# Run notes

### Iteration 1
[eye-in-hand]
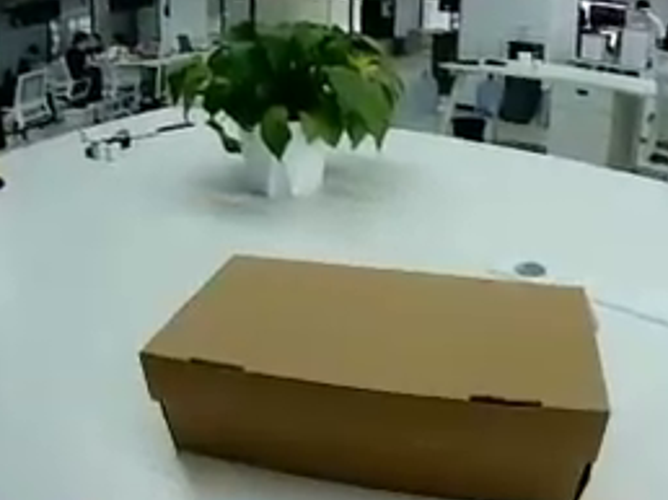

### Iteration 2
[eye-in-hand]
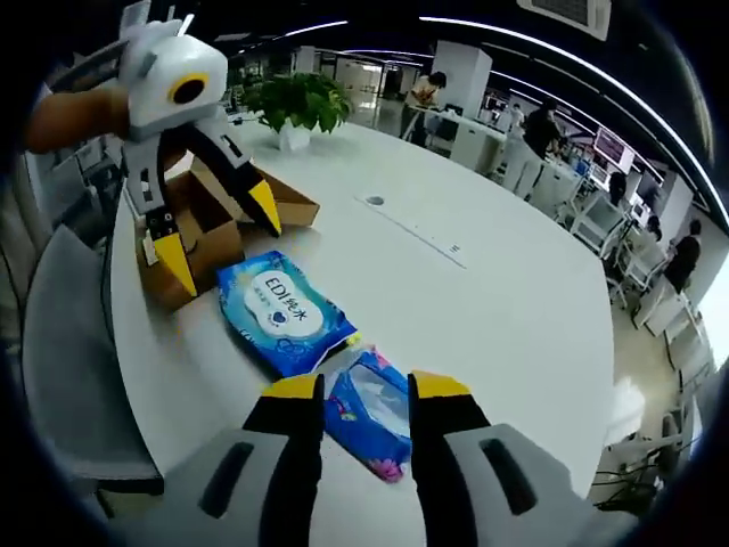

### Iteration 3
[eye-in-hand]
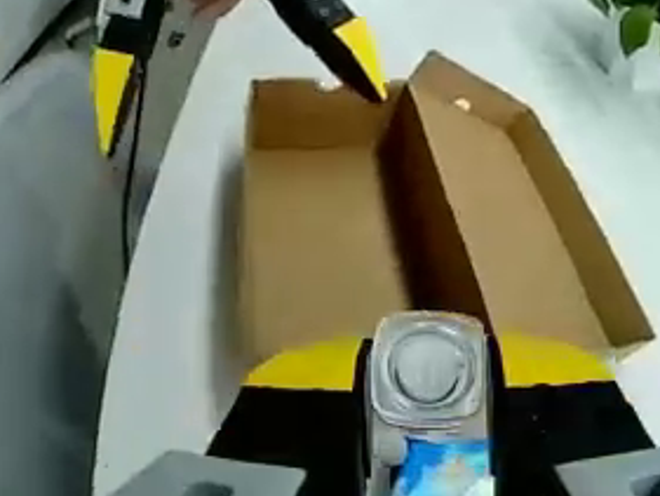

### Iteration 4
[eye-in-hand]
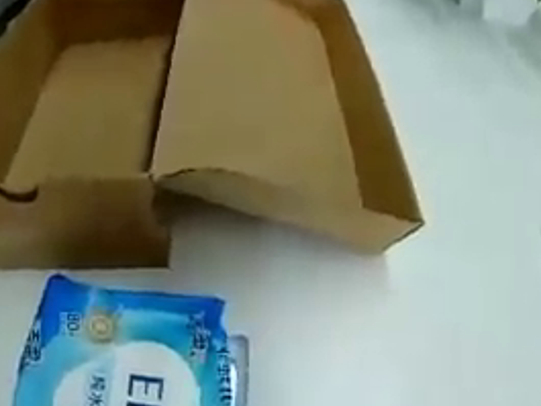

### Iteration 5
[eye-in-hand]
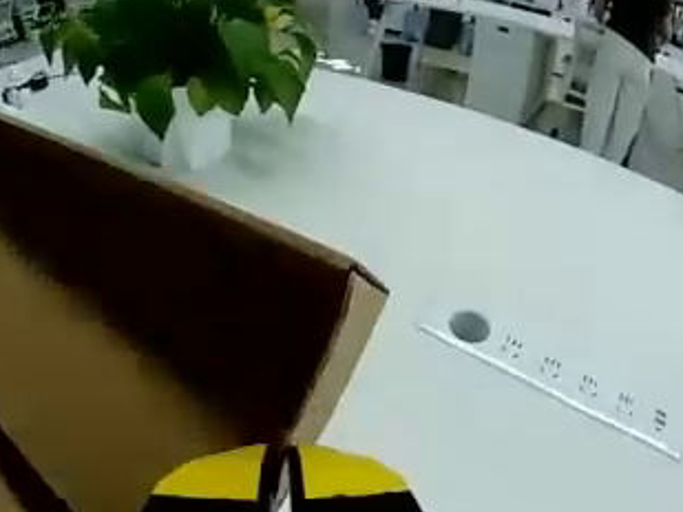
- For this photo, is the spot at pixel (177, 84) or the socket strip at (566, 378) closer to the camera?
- The socket strip at (566, 378)
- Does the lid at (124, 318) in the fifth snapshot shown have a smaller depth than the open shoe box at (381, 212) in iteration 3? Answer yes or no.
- Yes
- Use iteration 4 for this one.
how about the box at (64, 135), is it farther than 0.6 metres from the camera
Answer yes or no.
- No
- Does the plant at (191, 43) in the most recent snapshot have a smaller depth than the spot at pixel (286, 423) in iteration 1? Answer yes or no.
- No
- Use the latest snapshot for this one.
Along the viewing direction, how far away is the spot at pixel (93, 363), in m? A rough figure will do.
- 0.18 metres
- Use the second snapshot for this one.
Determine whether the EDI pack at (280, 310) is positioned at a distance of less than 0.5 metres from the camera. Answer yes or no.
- Yes
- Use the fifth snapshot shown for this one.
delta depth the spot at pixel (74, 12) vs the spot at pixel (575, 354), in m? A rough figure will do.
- 0.08 metres
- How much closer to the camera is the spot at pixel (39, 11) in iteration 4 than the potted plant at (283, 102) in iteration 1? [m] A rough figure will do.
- 0.46 metres
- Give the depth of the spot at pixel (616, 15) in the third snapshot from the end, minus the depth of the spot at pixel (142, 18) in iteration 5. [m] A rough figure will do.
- 0.13 metres
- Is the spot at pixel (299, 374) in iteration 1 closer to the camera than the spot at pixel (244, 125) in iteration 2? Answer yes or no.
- Yes
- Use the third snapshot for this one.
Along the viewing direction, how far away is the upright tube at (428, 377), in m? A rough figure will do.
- 0.12 metres
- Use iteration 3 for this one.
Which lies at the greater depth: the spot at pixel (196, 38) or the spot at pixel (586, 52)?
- The spot at pixel (196, 38)
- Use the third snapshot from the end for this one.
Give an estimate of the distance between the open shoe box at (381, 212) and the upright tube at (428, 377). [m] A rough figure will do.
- 0.36 metres
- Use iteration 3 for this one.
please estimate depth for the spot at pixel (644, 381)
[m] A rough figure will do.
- 0.36 metres
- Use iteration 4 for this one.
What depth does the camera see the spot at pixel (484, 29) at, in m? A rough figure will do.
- 0.53 metres
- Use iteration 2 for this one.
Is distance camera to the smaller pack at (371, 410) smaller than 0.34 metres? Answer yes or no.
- Yes
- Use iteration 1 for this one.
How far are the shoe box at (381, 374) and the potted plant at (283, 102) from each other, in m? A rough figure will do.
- 0.58 metres
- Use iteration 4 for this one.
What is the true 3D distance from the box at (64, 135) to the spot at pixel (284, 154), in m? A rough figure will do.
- 0.20 metres
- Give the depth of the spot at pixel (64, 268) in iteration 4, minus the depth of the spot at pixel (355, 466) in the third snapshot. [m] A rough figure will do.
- 0.19 metres
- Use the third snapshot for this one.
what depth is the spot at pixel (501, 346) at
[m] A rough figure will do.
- 0.11 metres
